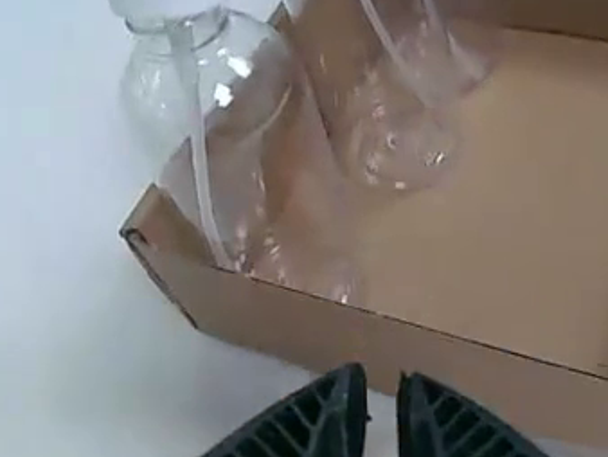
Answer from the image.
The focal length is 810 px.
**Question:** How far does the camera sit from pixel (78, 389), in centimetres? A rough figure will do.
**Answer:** 26

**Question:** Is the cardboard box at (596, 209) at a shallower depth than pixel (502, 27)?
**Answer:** yes

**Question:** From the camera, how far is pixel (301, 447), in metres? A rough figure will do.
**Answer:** 0.11

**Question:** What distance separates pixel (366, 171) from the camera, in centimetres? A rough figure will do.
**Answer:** 30

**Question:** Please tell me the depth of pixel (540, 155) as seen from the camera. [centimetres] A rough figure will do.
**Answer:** 29

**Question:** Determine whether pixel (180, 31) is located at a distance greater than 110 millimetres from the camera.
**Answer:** yes

